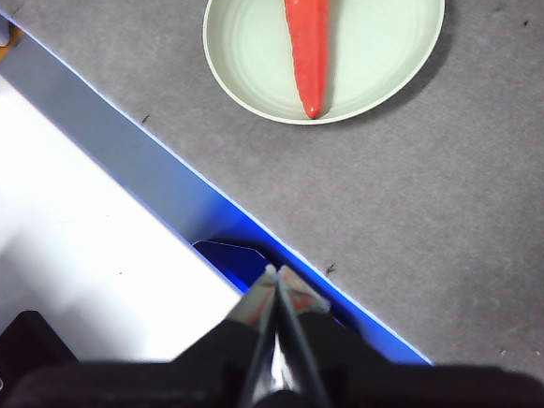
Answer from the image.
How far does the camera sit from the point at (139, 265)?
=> 0.362 m
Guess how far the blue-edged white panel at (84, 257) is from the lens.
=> 0.378 m
